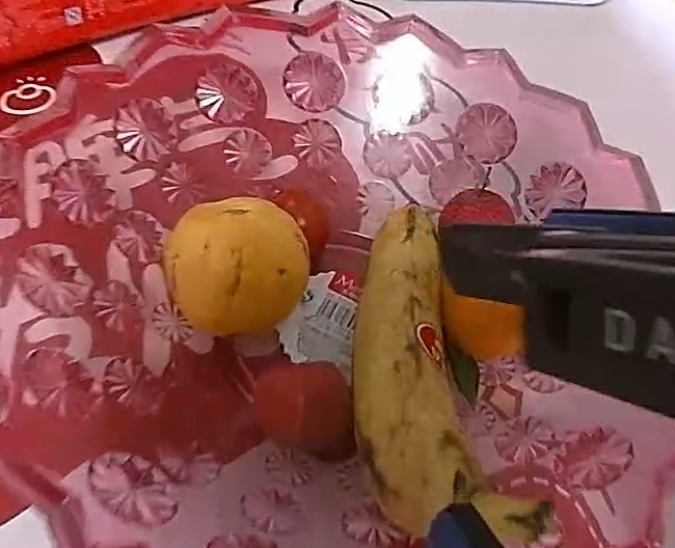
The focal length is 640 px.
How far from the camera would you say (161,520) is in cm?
16.7

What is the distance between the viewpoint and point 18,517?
7.88 inches

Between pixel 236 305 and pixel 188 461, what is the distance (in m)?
0.056

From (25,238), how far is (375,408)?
13.6 cm

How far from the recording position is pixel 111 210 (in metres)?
0.246

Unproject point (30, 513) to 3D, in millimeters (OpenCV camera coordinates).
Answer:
(-110, 87, 202)

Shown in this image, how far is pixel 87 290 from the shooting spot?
224 mm

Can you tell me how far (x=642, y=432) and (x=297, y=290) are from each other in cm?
13.6

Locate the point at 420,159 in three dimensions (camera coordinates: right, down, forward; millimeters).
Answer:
(41, -55, 303)

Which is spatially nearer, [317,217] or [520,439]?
[520,439]

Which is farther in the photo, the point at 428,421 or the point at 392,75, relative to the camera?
the point at 392,75

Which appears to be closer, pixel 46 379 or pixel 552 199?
pixel 46 379

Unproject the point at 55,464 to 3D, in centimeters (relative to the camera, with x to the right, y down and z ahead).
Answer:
(-7.6, 5.2, 15.7)

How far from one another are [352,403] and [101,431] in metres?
0.087

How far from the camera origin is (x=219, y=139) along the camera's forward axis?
284mm

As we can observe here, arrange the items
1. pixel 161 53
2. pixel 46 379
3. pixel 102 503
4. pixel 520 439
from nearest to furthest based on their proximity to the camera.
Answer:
pixel 102 503
pixel 46 379
pixel 520 439
pixel 161 53

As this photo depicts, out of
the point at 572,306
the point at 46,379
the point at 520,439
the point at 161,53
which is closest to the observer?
the point at 572,306

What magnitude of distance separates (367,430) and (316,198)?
12.9cm

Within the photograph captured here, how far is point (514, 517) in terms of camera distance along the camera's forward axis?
6.30 inches

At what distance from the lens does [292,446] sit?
8.39 inches

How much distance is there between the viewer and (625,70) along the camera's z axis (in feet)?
1.454

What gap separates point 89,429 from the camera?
182mm
